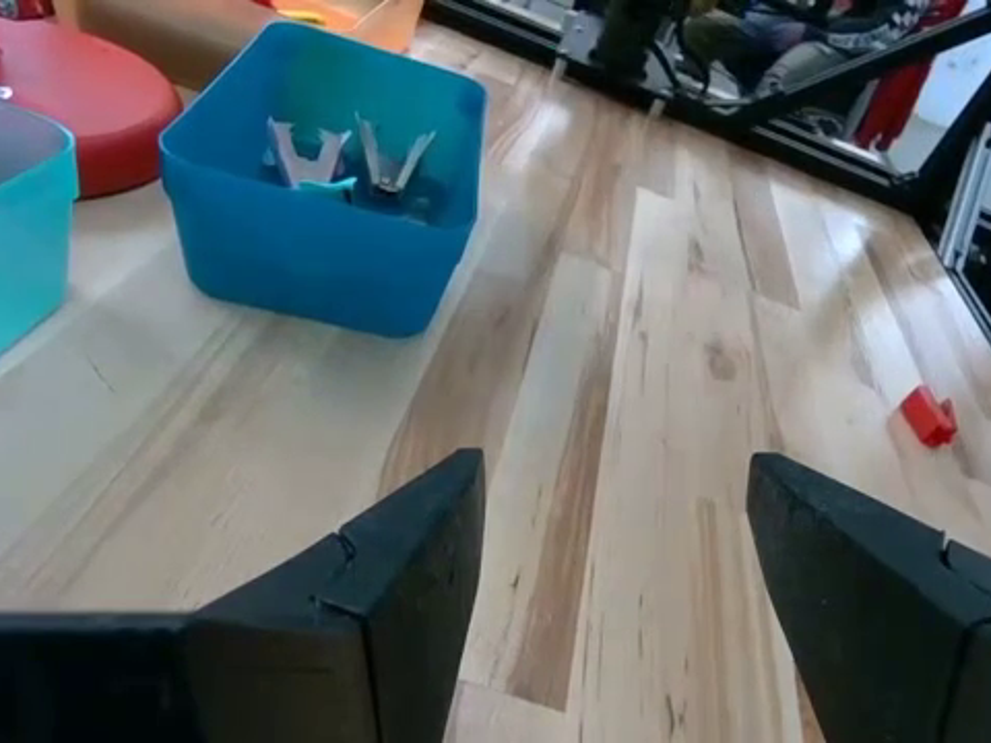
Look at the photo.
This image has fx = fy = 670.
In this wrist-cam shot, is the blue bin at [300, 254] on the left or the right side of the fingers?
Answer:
left
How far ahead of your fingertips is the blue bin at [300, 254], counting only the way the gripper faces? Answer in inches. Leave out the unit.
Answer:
7.2
